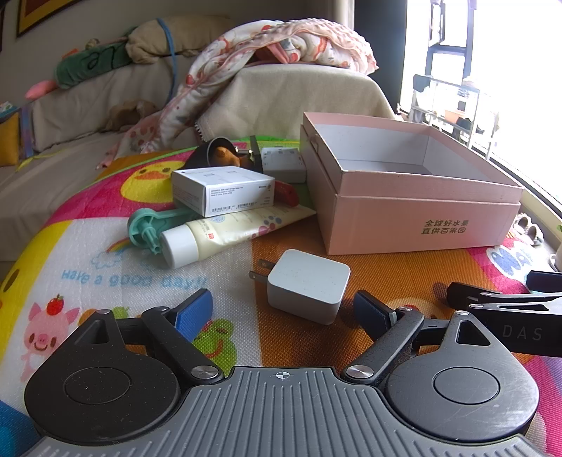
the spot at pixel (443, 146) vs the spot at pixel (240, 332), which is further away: the spot at pixel (443, 146)
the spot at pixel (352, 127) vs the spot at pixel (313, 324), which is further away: the spot at pixel (352, 127)
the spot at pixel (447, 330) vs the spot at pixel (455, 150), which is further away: the spot at pixel (455, 150)
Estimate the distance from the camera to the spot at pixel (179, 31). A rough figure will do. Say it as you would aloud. seventy-three centimetres
